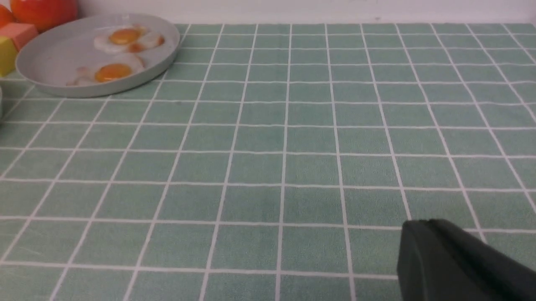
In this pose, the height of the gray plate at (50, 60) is 2 centimetres.
